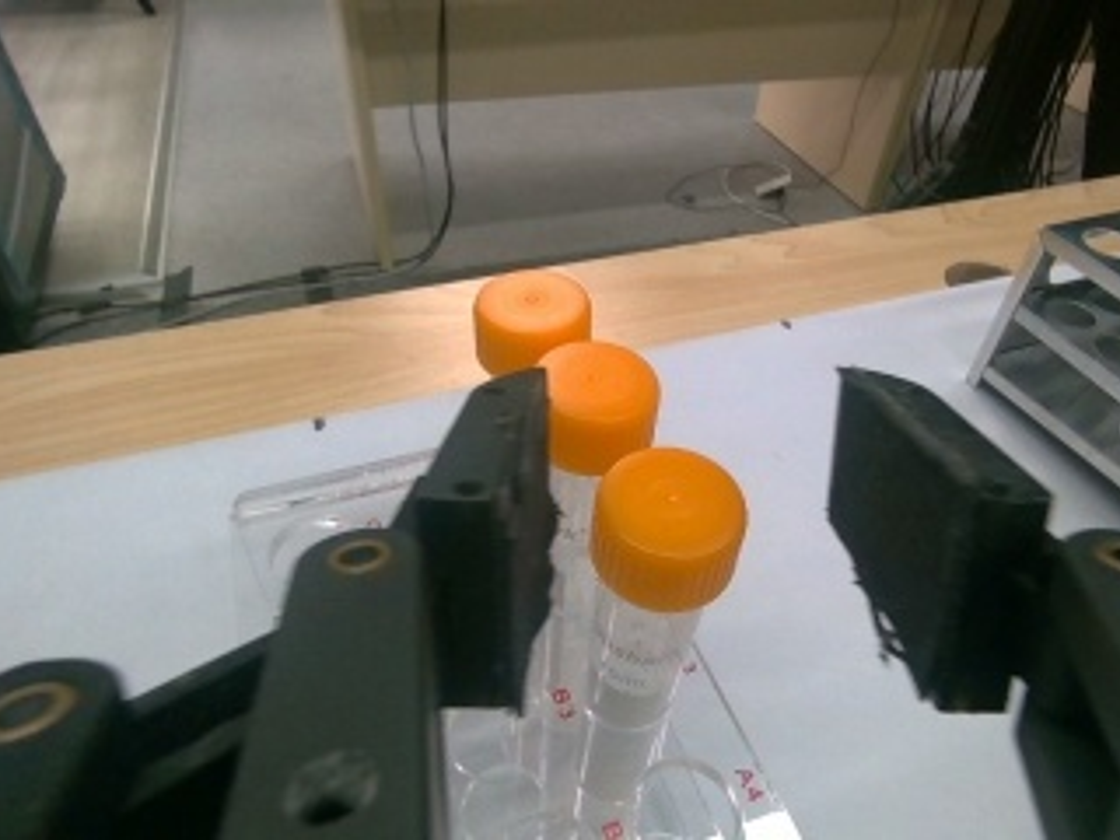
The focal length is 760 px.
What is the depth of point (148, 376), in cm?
31.6
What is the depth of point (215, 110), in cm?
205.9
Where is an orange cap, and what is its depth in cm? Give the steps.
Position in the image: (530, 309)
Endpoints: (478, 325), (589, 314)
Apparent size = √((589 − 478)² + (325 − 314)²) = 112 px
True size ≈ 1.9 cm
Distance from the camera = focal length × true size / apparent size = 760 × 1.9 / 112 = 12.9 cm
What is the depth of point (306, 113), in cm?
206.9
